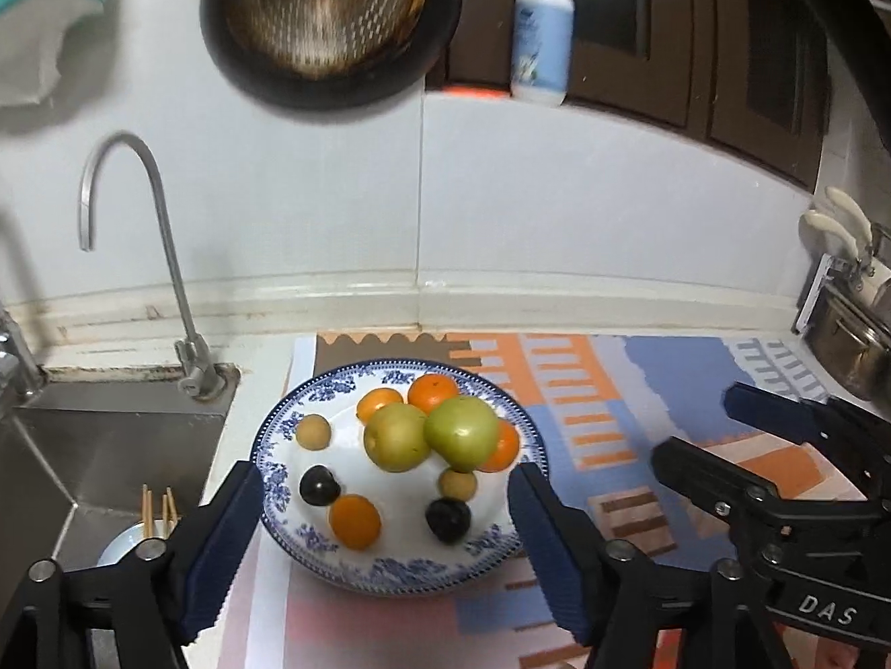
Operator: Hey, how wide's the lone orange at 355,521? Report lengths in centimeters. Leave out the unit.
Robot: 3.5
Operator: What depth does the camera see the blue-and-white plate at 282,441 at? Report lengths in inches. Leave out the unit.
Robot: 11.9
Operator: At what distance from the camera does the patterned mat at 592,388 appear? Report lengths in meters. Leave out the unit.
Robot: 0.365
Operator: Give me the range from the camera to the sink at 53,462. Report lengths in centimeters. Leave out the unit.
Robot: 40.4
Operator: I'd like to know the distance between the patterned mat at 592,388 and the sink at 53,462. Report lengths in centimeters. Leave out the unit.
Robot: 64.8
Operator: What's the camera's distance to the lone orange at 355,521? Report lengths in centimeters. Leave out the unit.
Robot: 23.2
